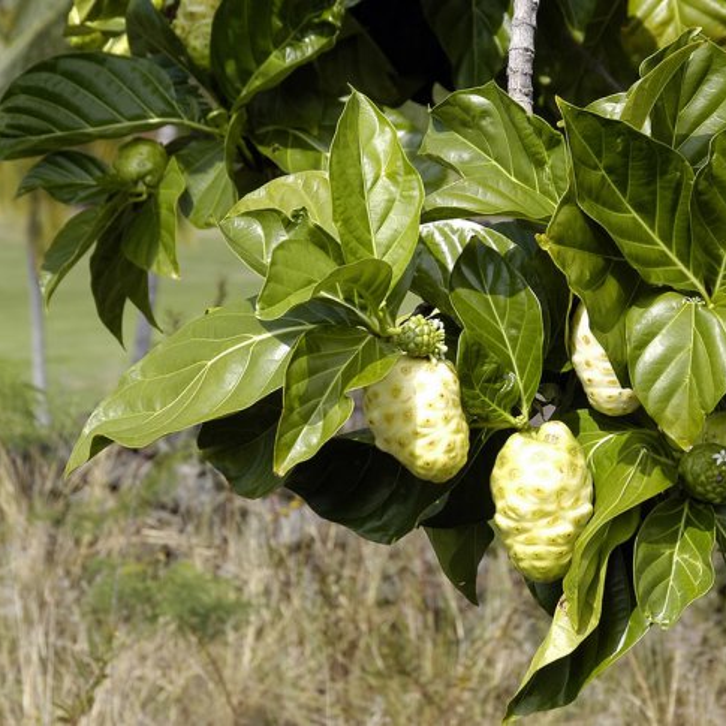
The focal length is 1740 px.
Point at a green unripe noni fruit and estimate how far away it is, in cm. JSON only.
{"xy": [541, 499], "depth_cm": 105.1}
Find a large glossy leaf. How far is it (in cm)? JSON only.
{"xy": [192, 377], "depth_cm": 109.0}
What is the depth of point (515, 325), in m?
1.10
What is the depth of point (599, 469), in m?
1.09
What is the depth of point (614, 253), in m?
1.07
